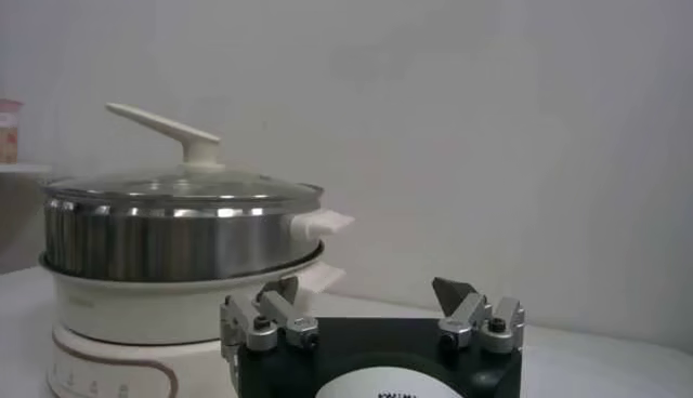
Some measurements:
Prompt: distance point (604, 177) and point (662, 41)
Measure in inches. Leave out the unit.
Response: 8.0

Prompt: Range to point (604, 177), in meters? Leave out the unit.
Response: 0.546

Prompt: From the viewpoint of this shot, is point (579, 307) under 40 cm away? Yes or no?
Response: No

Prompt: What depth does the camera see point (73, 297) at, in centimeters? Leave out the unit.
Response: 31.2

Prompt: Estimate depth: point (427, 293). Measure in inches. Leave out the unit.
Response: 25.6

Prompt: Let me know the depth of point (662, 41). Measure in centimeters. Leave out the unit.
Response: 50.9

